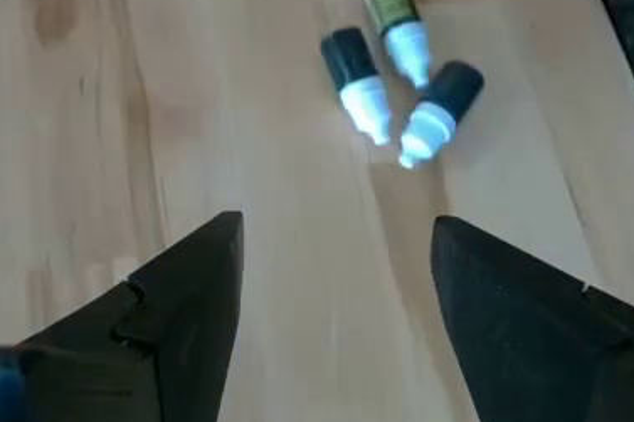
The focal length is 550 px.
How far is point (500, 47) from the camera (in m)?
0.246
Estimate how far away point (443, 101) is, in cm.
21.8
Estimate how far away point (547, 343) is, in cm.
6.9
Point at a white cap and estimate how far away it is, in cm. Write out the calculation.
Location: (364, 94)
Edges: (359, 81), (377, 144)
Apparent span = √((377 − 359)² + (144 − 81)²) = 66 px
Actual span ≈ 2.6 cm
Depth = focal length × actual span / apparent span = 550 × 2.6 / 66 = 21.7 cm
